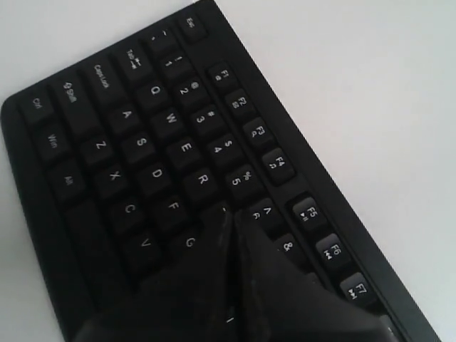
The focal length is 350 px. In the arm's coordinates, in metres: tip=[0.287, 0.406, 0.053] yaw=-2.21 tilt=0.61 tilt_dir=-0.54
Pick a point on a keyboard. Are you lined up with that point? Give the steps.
Keyboard: pixel (164, 131)
Spot straight below the gripper: (234, 253)
Gap right in the picture ~ -0.037 m
Gap up in the picture ~ 0.060 m
Picture right, in the arm's axes = (cos(yaw), sin(yaw)) = (cos(-2.21), sin(-2.21)) = (-0.597, -0.803)
Picture up, in the arm's axes = (-sin(yaw), cos(yaw)) = (0.803, -0.597)
Move = gap right * picture right + gap up * picture up = -0.037 * (-0.597, -0.803) + 0.060 * (0.803, -0.597) = (0.070, -0.006) m
New position = tip + move = (0.287, 0.406) + (0.070, -0.006) = (0.357, 0.400) m
Length of the move = sqrt(0.070**2 + (-0.006)**2) = 0.070 m
Lined up (within 0.02 m)? 0.070 >= 0.02, so no
